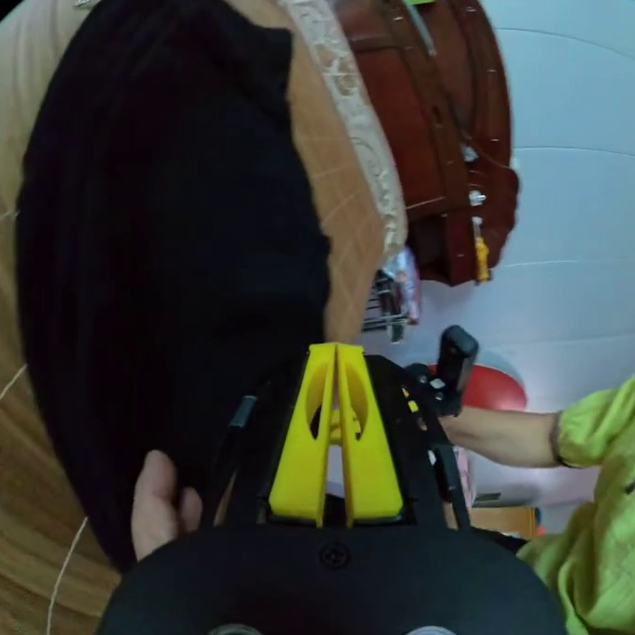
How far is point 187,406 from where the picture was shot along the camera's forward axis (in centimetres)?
16.8

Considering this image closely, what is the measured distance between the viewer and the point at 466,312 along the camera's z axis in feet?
4.670

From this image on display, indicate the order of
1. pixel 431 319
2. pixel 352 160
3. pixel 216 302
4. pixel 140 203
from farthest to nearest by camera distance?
pixel 431 319 > pixel 352 160 > pixel 216 302 > pixel 140 203

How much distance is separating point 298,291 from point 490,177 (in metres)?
1.097

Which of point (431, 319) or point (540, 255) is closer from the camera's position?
point (540, 255)

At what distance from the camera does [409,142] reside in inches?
31.33

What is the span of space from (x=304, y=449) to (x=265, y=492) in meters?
0.017

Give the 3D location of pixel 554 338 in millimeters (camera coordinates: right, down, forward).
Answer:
(1508, 80, 1243)

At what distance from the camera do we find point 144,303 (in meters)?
0.155

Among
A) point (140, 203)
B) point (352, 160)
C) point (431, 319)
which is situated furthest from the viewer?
point (431, 319)

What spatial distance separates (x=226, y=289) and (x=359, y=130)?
2.512 ft

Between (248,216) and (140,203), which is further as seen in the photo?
(248,216)

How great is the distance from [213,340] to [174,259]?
0.069 m

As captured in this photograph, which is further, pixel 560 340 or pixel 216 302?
pixel 560 340

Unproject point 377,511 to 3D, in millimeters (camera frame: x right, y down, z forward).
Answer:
(15, 49, 54)

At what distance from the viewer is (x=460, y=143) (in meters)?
0.782

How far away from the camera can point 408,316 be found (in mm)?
990

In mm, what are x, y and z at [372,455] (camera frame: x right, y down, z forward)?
(16, 40, 69)

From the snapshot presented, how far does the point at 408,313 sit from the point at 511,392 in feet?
3.759

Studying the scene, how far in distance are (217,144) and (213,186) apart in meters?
0.051

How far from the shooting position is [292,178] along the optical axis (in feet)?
1.092

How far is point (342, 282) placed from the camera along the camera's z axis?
1.503ft

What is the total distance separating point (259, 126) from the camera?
0.905 ft
